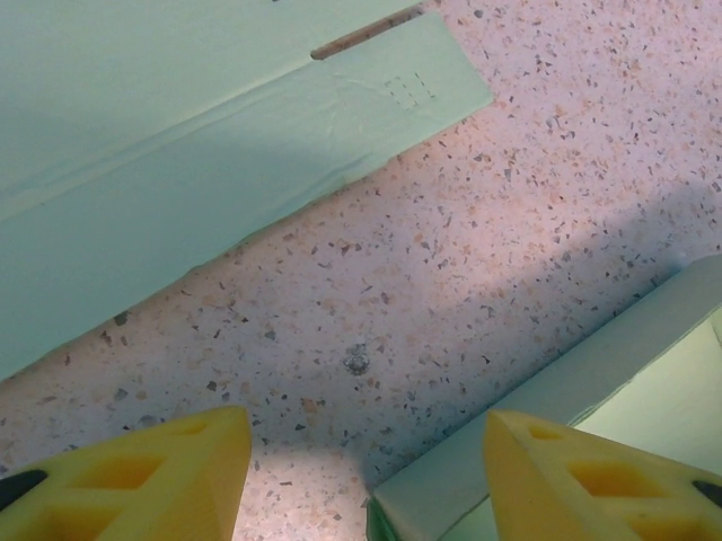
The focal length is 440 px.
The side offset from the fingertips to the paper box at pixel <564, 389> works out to 5.7 cm right.
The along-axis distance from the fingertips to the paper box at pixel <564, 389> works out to 3.1 cm.
